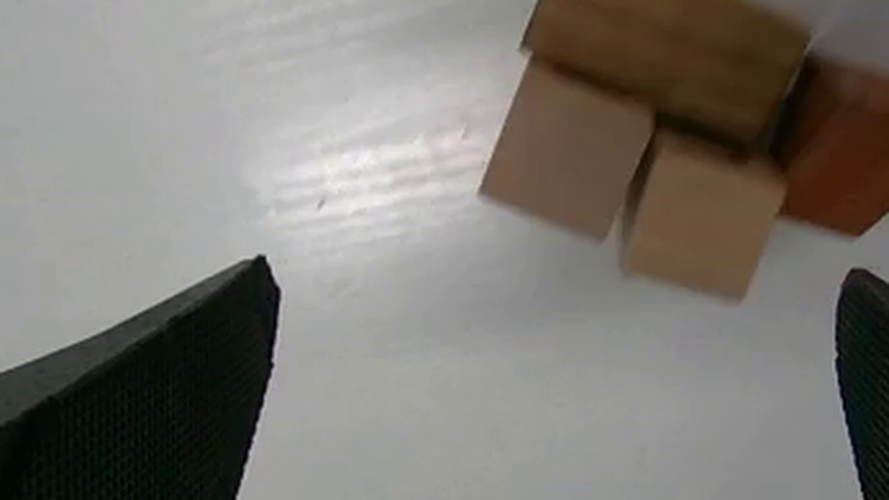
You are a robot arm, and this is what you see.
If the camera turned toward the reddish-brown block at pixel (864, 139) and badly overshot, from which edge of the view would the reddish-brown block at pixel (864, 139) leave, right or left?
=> left
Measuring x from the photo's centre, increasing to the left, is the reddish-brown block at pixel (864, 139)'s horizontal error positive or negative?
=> negative
